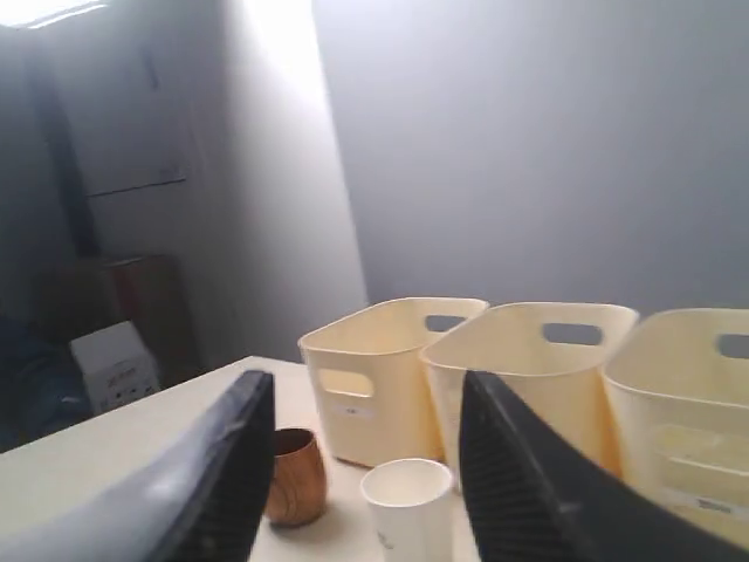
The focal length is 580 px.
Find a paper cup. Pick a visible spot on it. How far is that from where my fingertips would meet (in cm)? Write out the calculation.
Where the fingertips would meet: pixel (369, 409), depth ≈ 12.0 cm
Paper cup: pixel (409, 507), depth ≈ 43.0 cm
Ahead = object depth - fingertip depth = 43.0 - 12.0 = 31.0 cm
Right of the fingertips ≈ 2.8 cm
Down from the fingertips ≈ 15.4 cm
Total distance = sqrt(ahead^2 + right^2 + down^2) = sqrt(31.0^2 + 2.8^2 + 15.4^2) = 34.7 cm
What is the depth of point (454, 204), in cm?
115.6
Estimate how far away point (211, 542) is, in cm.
7.6
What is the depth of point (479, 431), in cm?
10.3
